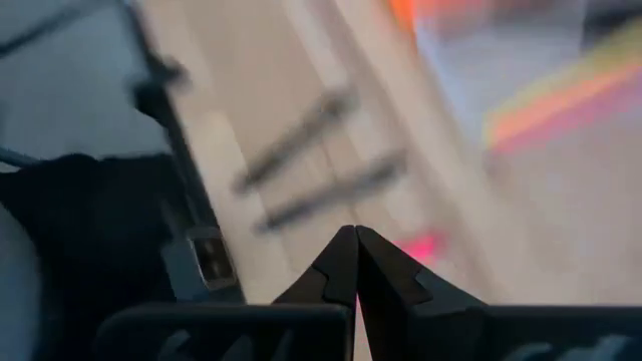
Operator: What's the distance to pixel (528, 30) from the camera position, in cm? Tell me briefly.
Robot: From the viewpoint of this photo, pixel (528, 30) is 26.0 cm away.
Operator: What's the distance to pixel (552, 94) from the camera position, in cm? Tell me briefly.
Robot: From the viewpoint of this photo, pixel (552, 94) is 25.0 cm away.
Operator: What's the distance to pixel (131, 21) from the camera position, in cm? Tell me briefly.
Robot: From the viewpoint of this photo, pixel (131, 21) is 33.6 cm away.
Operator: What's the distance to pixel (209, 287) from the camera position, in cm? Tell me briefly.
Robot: From the viewpoint of this photo, pixel (209, 287) is 22.0 cm away.
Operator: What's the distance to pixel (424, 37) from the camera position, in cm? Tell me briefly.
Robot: From the viewpoint of this photo, pixel (424, 37) is 27.7 cm away.
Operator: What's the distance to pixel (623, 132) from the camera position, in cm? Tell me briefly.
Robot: From the viewpoint of this photo, pixel (623, 132) is 23.7 cm away.
